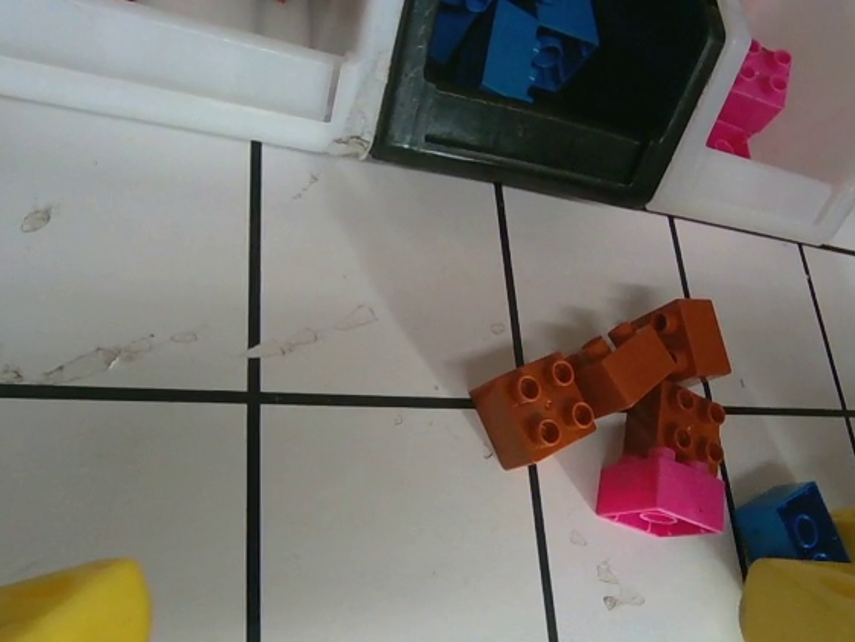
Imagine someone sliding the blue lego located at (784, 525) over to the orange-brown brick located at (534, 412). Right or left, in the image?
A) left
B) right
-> A
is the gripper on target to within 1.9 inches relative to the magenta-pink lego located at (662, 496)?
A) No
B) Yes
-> A
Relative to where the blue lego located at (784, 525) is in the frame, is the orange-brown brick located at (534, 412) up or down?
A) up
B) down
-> A
